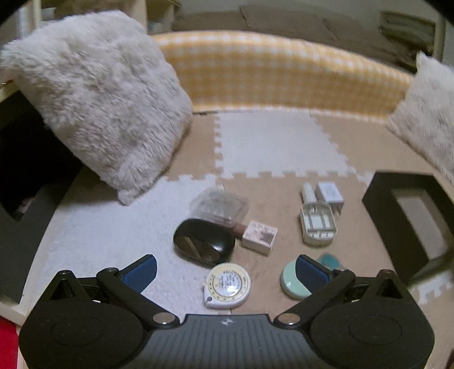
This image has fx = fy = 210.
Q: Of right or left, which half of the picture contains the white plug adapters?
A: right
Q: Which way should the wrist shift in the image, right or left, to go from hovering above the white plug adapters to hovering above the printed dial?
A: left
